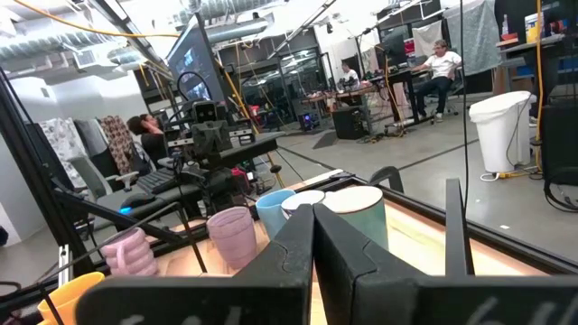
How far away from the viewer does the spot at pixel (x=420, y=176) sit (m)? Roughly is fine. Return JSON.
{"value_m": 3.00}

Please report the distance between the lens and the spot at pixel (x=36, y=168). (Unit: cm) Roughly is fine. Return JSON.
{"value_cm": 64}

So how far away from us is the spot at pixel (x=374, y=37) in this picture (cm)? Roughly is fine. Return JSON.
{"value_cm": 587}

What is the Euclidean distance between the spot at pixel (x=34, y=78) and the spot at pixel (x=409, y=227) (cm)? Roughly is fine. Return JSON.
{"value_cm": 581}

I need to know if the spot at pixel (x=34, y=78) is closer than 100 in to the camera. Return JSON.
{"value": false}

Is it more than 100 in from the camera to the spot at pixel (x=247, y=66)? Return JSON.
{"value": true}

